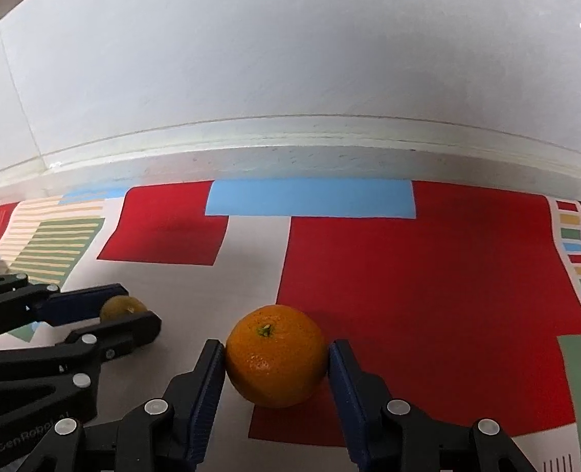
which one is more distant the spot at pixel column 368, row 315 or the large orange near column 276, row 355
spot at pixel column 368, row 315
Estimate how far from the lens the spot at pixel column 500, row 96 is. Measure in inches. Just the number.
7.6
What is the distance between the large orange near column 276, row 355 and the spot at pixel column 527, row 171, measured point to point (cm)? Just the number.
25.5
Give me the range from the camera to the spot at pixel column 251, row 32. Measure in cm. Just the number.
19.7
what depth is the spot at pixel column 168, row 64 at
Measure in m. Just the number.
0.216
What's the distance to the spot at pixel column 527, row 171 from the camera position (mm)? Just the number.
210
